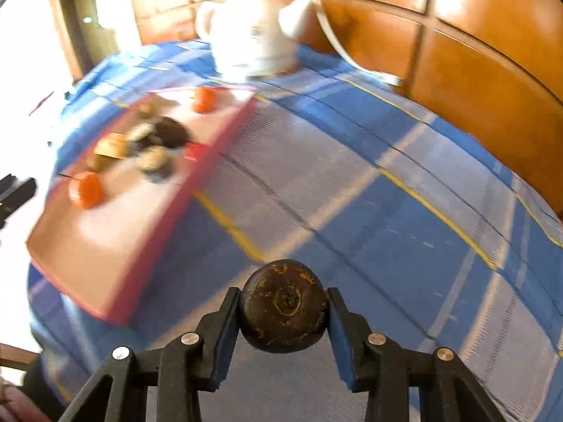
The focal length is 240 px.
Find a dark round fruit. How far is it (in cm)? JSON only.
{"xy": [282, 304], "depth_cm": 10.1}
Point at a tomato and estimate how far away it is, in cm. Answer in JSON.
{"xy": [204, 103], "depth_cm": 26.3}
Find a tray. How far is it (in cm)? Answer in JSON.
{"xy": [99, 255], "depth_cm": 17.1}
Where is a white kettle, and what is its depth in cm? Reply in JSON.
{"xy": [252, 33], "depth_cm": 26.8}
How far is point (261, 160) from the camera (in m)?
0.229
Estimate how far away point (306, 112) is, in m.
0.274
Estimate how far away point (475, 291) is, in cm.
15.7
